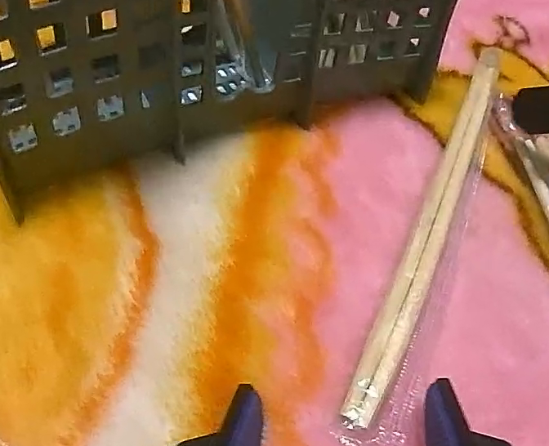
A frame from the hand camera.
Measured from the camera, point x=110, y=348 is 0.125 meters away.
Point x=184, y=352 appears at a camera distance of 0.126 meters.
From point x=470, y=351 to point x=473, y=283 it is 0.025 meters.
